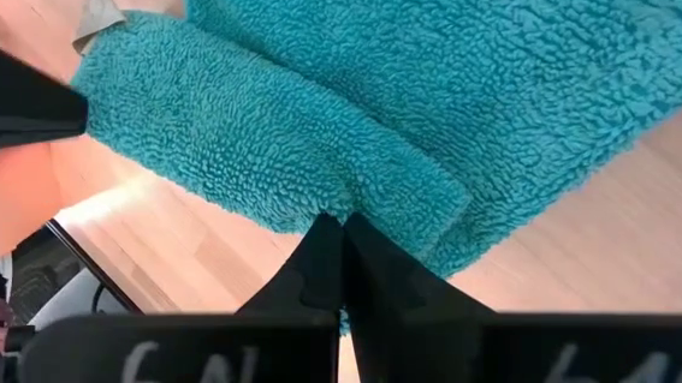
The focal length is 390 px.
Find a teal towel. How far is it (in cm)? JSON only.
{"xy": [410, 87], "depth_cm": 11.5}
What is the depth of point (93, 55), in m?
0.140
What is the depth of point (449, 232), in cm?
11.6
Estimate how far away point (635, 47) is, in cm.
8.4
